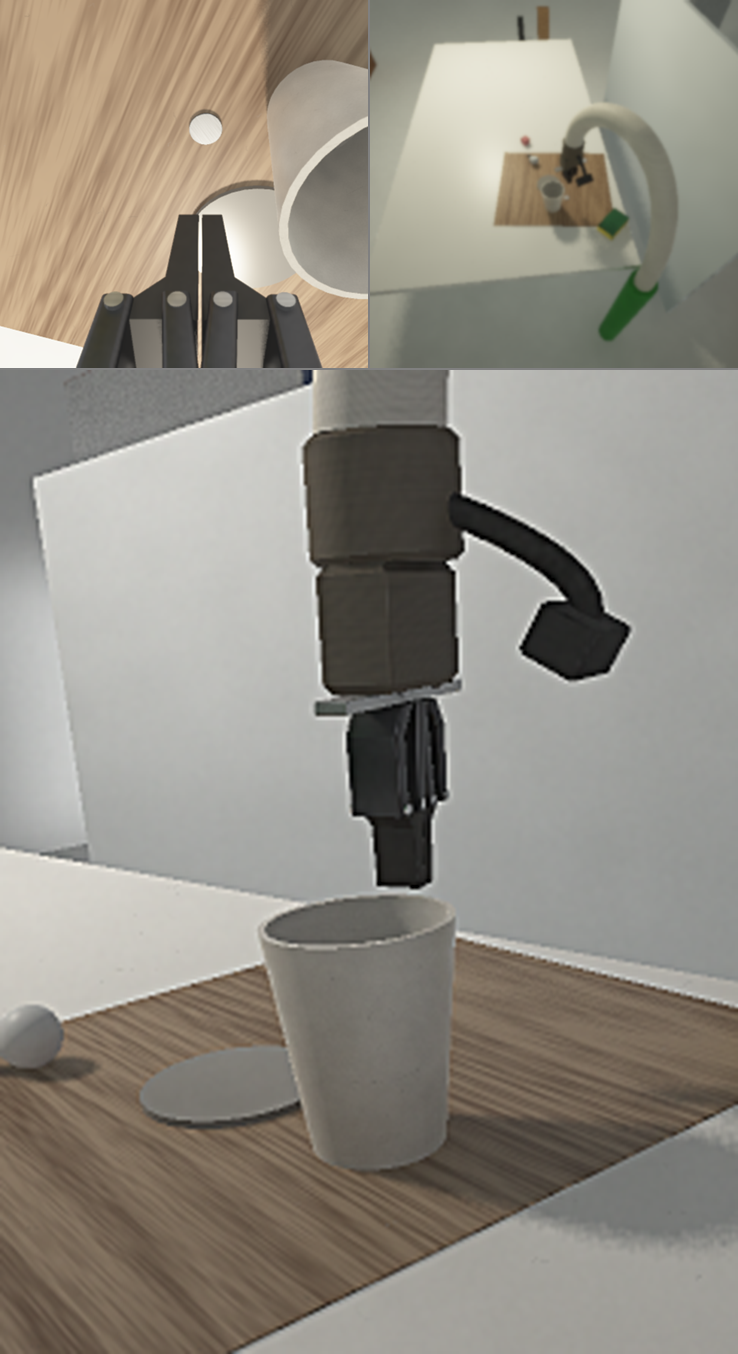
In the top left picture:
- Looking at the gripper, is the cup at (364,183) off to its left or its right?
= right
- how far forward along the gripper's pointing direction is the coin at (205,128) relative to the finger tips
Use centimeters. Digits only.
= 9.5
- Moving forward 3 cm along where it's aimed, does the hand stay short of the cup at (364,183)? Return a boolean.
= True
